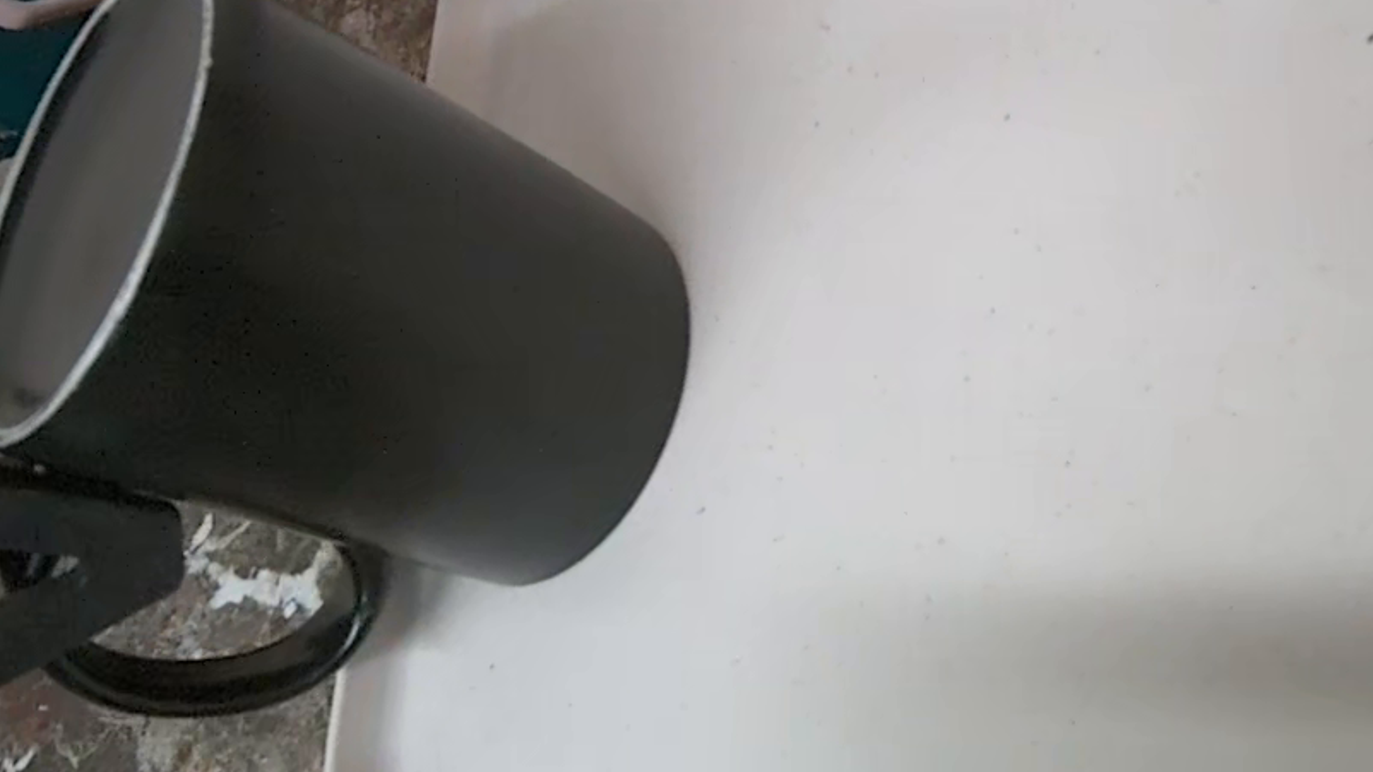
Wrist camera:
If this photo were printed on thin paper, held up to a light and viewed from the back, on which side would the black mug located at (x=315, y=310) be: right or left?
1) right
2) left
1
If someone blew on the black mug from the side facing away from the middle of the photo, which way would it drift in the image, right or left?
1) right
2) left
1
